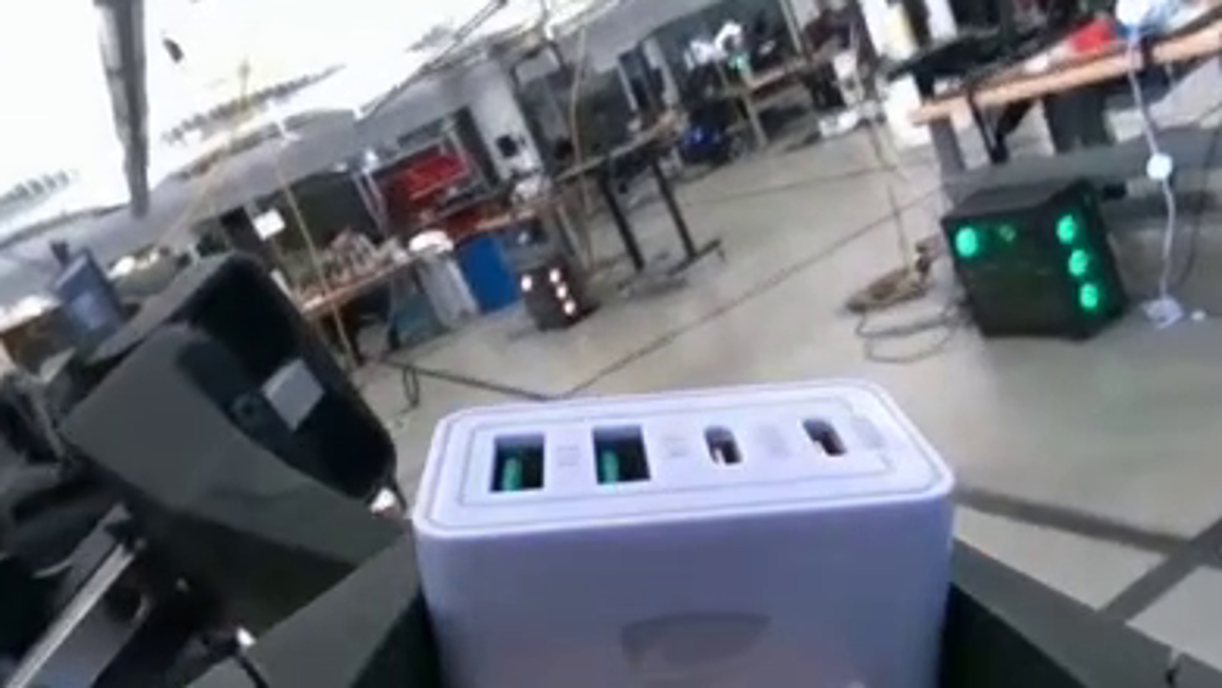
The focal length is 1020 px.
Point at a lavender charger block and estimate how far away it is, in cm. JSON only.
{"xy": [682, 664], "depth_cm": 8.9}
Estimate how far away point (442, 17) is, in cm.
550.6
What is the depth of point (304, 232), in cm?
558.2
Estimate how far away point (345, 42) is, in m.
5.389
